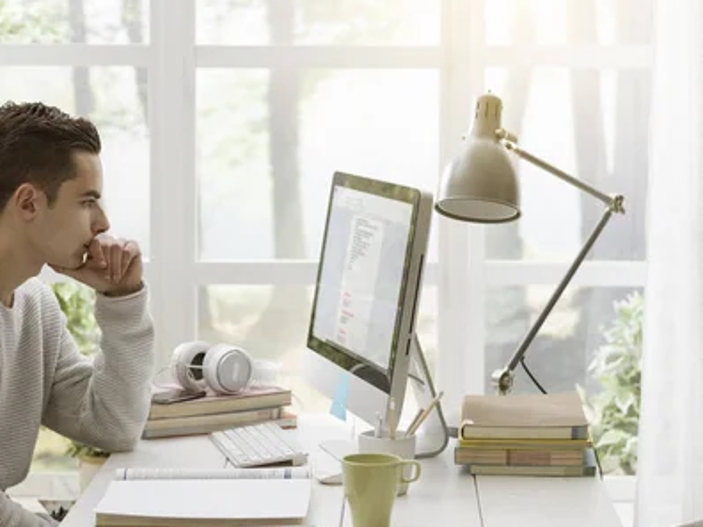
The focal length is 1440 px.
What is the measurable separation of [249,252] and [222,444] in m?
1.12

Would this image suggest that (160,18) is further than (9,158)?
Yes

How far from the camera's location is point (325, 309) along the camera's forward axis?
250cm

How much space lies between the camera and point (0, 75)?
3421mm

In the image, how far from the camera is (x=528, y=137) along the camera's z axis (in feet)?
11.3

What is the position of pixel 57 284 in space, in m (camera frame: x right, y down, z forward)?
(-0.71, 0.05, 3.45)

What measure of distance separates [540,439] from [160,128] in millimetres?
1527

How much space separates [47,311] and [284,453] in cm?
48

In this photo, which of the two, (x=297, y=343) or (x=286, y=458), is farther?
(x=297, y=343)

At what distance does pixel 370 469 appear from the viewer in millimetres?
1852

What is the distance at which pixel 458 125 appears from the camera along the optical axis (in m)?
3.36

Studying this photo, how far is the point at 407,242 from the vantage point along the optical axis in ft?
7.05

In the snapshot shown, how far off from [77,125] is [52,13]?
122 cm

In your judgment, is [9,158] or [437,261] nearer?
[9,158]

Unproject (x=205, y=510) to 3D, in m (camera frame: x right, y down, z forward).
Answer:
(-0.20, 0.33, 1.92)

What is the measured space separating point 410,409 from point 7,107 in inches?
60.7

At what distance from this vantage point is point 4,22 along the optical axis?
11.2ft

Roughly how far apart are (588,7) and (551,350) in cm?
82

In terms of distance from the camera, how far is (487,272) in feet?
11.3

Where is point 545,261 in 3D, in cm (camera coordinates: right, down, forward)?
(46, 0, 346)

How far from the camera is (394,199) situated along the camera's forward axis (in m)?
2.23
